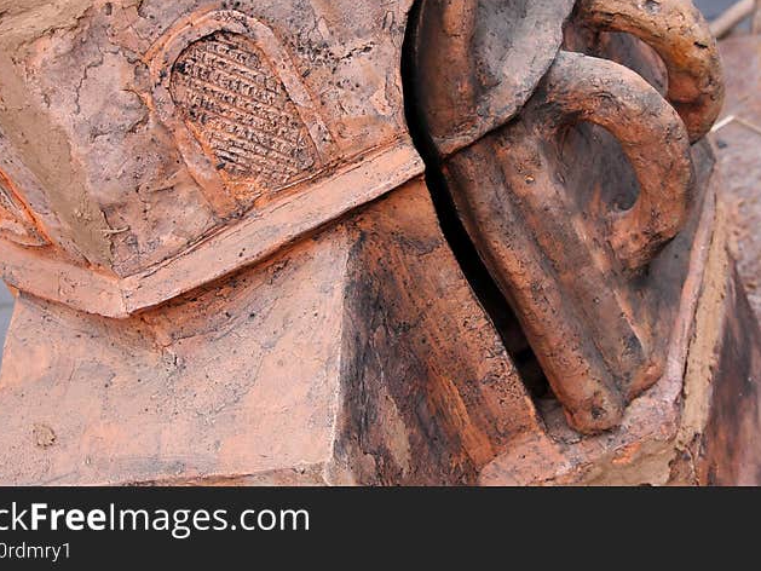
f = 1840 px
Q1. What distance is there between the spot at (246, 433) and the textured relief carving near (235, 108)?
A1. Around 0.166m

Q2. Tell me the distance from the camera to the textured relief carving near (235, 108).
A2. Around 0.928m

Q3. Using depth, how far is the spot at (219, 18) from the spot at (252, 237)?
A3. Around 0.117m

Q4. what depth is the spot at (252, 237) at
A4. Around 0.950m

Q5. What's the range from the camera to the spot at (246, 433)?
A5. Around 0.937m

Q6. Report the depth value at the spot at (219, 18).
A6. Around 0.912m

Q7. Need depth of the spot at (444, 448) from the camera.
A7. Around 1.028m

